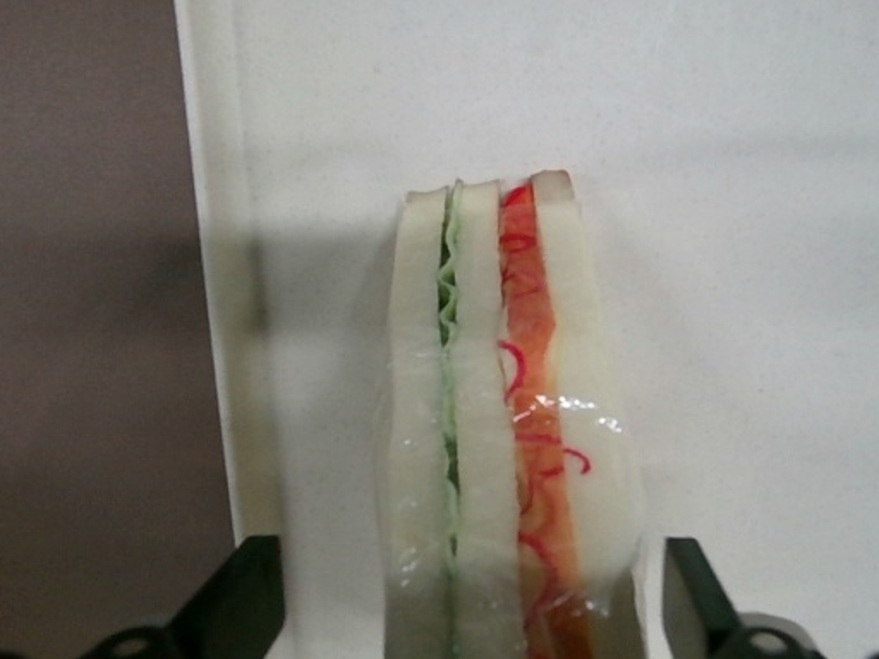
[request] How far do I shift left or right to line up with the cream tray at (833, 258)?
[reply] Maybe 10.5 cm to the right.
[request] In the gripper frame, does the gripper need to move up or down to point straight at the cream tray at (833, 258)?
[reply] To aim directly at the cream tray at (833, 258), the end effector must shift, in its own frame, up.
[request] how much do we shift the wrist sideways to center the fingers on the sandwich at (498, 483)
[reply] Estimate: 0.6 cm to the right.
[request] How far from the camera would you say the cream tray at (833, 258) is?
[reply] The cream tray at (833, 258) sits about 20.2 cm away.
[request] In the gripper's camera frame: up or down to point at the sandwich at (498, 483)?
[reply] Up in the wrist-cam view.
